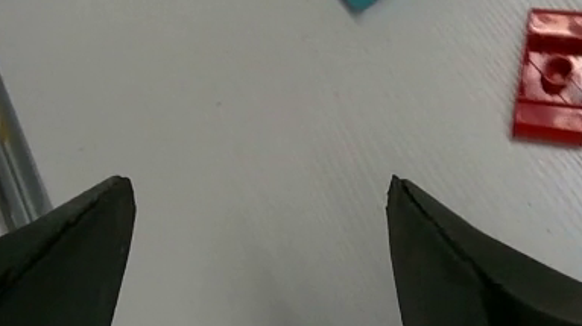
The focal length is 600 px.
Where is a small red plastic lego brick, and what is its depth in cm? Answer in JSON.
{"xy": [563, 43], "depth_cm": 26.2}
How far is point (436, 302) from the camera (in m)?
0.105
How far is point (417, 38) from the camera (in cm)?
30.9
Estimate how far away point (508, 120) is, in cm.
28.7
